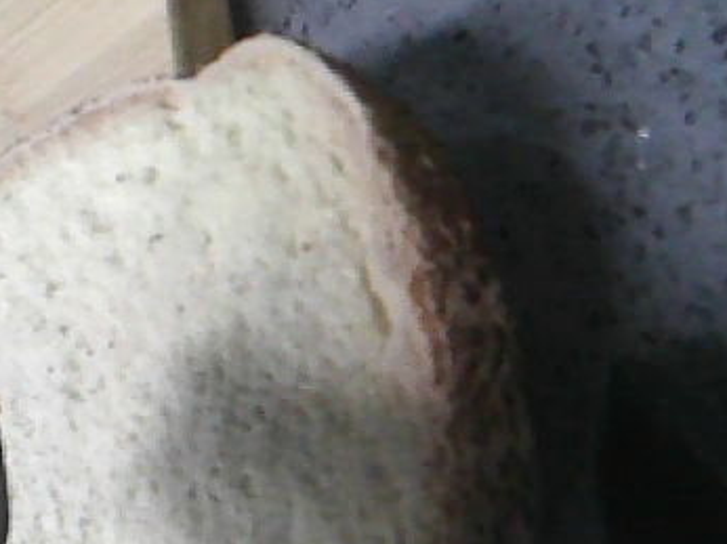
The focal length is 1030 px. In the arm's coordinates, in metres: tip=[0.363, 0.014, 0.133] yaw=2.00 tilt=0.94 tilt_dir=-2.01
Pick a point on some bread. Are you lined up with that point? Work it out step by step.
Bread: pixel (196, 389)
Spot straight below the gripper: (330, 457)
Error right in the image ≈ -0.021 m
Error up in the image ≈ 0.010 m
Image right, in the arm's axes = (cos(yaw), sin(yaw)) = (cos(2.00), sin(2.00)) = (-0.416, 0.909)
Image up, in the arm's axes = (-sin(yaw), cos(yaw)) = (-0.909, -0.416)
Move = error right · image right + error up · image up = -0.021 · (-0.416, 0.909) + 0.010 · (-0.909, -0.416) = (0.000, -0.023) m
Target = tip + move = (0.363, 0.014) + (0.000, -0.023) = (0.363, -0.009) m
Length of the move = √(0.000² + (-0.023)²) = 0.023 m
Lined up (within 0.02 m)? 0.023 ≥ 0.02, so no
